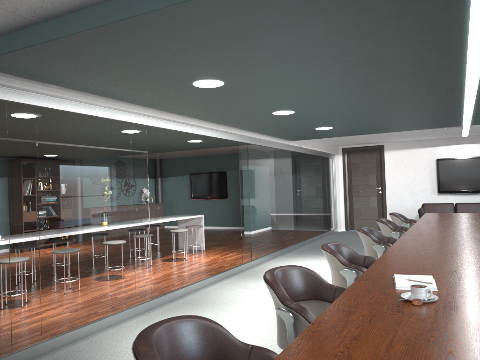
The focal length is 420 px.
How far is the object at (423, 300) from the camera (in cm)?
170.2
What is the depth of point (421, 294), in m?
1.719
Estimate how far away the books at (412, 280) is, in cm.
203.0
